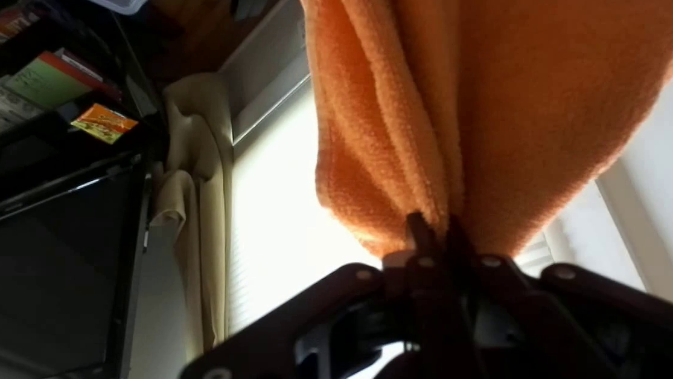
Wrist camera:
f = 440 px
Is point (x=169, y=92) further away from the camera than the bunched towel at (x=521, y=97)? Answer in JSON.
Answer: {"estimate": true}
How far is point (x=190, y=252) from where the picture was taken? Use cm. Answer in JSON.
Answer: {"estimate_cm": 120.5}
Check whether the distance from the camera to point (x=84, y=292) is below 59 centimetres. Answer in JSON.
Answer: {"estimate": false}
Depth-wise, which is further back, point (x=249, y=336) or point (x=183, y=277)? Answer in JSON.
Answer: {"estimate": "point (x=183, y=277)"}
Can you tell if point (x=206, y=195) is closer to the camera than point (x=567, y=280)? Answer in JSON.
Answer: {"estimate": false}
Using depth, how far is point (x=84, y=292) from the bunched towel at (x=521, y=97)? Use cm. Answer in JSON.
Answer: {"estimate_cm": 114.7}
